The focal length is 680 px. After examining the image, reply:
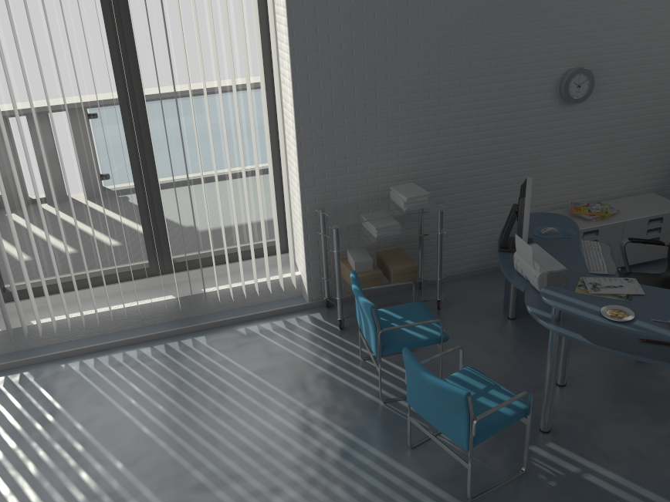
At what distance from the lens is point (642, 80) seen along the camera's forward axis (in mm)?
5574

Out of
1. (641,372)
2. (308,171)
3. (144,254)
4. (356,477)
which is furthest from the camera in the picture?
(144,254)

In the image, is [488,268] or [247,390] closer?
[247,390]

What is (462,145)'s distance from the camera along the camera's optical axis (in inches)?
209

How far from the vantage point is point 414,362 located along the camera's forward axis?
3.49 metres

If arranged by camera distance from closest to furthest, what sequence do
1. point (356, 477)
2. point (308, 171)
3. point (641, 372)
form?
1. point (356, 477)
2. point (641, 372)
3. point (308, 171)

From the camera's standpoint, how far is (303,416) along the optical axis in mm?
4229

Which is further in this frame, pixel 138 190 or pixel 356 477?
pixel 138 190

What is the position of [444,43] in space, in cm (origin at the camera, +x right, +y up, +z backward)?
(78, 149, -493)

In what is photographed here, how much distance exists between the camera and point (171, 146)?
5204 millimetres

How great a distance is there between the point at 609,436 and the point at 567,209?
2336 millimetres

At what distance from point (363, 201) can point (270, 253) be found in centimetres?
100

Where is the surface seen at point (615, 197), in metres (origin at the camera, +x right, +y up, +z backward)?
(2.44, 0.47, -5.97)

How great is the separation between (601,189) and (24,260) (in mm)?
4745

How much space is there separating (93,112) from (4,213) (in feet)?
3.29

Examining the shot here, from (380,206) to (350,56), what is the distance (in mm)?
1085

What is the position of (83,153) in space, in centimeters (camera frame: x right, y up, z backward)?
(-185, 72, -503)

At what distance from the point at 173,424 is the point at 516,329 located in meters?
2.50

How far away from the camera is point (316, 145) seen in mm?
4932

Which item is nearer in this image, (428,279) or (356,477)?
(356,477)

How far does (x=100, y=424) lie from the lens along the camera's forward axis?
13.9 feet

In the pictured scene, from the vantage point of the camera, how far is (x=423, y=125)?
5131 mm

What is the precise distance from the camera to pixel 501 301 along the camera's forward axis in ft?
17.6
